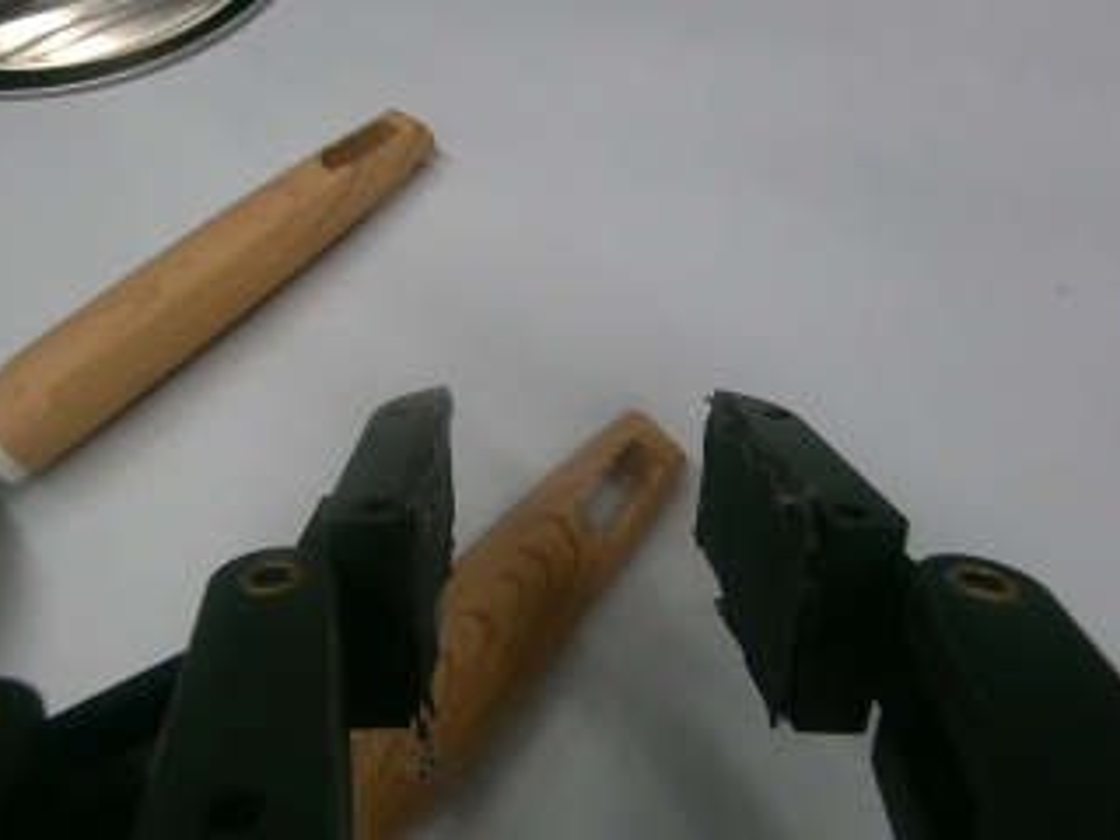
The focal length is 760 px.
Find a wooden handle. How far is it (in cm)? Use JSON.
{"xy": [110, 351], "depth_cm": 15.1}
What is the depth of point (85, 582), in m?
0.146
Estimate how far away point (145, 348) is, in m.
0.154
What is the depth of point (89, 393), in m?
0.149
